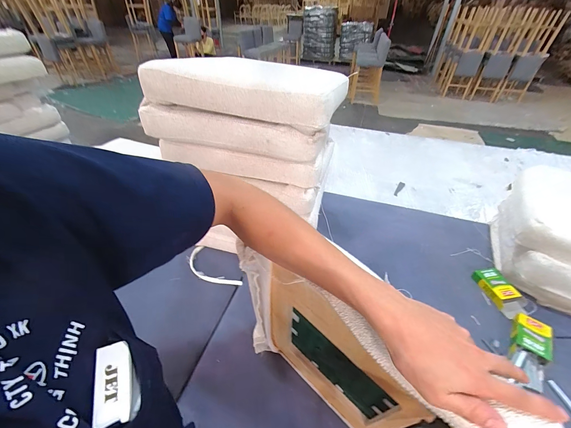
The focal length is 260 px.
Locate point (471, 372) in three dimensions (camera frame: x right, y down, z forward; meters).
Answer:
(0.175, 0.149, 0.242)

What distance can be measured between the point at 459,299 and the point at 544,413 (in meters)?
0.673

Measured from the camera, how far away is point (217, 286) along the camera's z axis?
2.669 feet

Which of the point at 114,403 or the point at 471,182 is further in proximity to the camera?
the point at 471,182

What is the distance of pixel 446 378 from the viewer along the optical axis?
0.236m

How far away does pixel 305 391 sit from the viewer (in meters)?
0.611

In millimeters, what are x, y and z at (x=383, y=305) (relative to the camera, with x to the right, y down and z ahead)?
(98, 91, 258)

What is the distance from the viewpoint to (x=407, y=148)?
6.021 feet

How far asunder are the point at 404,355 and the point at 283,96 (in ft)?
1.499

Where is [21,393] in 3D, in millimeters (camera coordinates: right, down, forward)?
(-155, 105, 152)

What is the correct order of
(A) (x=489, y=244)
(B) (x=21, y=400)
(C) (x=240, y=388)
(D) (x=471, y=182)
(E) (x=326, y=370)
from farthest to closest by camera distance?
(D) (x=471, y=182) > (A) (x=489, y=244) > (C) (x=240, y=388) > (E) (x=326, y=370) > (B) (x=21, y=400)

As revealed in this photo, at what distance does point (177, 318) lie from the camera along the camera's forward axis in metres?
0.733

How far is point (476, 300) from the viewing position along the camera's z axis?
799 mm

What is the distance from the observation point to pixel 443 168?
5.446 feet

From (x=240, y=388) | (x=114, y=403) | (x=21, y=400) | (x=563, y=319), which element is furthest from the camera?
(x=563, y=319)

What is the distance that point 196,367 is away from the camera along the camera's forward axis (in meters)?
0.649

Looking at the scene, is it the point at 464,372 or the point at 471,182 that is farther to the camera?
the point at 471,182

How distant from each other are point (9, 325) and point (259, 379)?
593 mm

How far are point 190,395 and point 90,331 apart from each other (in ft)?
1.703

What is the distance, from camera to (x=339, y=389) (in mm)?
525

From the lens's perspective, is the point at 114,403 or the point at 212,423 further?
the point at 212,423

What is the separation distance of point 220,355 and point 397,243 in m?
0.733

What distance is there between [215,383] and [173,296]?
0.905 feet
